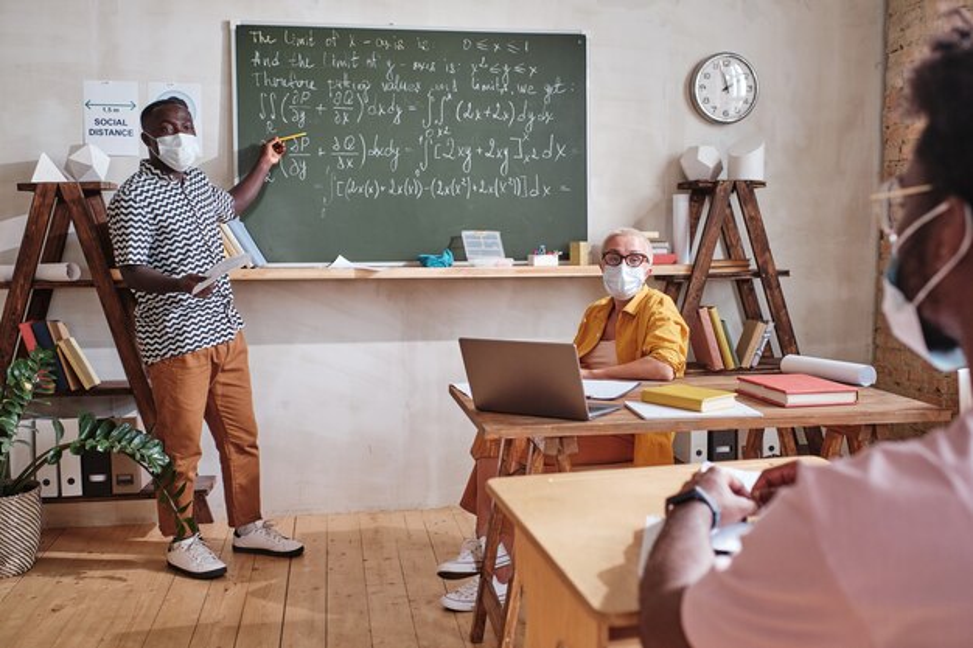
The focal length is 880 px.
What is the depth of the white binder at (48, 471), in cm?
353.1
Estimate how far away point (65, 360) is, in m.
3.48
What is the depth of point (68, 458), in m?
3.54
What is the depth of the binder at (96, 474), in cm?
355.9
